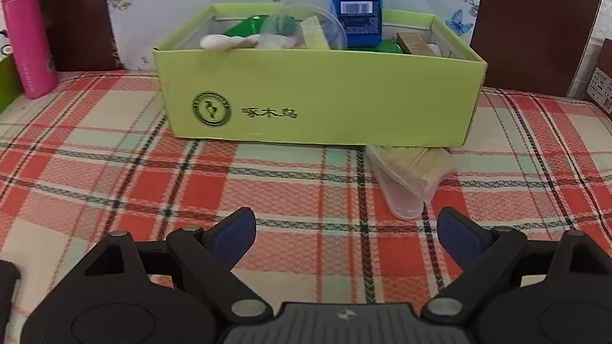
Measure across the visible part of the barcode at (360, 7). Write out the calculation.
Physical size ≈ 3.1 cm
Edges: (340, 7), (372, 7)
Size in the image = 372 − 340 = 32 px
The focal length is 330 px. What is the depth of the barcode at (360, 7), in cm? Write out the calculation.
Distance from the camera = focal length × physical size / size in the image = 330 × 3.1 / 32 = 32.0 cm
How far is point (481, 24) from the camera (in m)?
0.39
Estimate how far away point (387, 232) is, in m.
0.24
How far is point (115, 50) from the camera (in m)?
0.38
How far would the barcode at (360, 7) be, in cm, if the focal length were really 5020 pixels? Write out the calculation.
Distance from the camera = focal length × physical size / size in the image = 5020 × 3.1 / 32 = 486.3 cm
